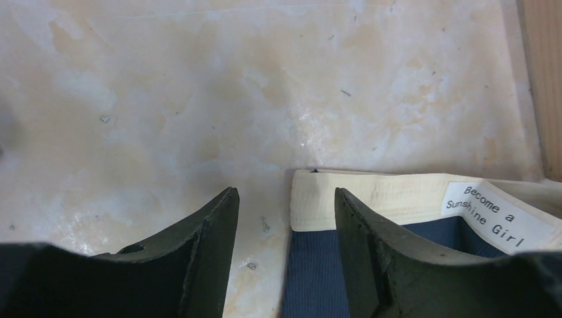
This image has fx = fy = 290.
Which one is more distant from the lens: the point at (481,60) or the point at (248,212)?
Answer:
the point at (481,60)
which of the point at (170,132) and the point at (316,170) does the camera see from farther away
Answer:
the point at (316,170)
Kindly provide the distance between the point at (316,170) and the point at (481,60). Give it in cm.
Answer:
14.5 cm
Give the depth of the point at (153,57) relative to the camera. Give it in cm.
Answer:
14.0 cm
